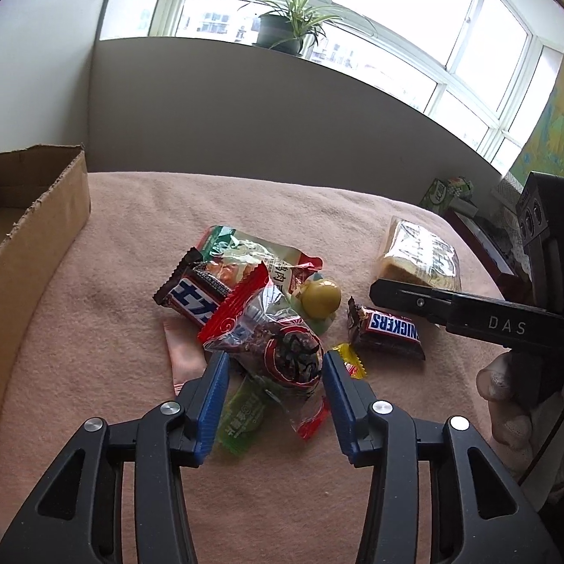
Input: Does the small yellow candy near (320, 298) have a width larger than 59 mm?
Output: no
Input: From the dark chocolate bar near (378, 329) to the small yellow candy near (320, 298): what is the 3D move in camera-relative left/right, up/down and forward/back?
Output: left: 42 mm, then up: 22 mm, then forward: 2 mm
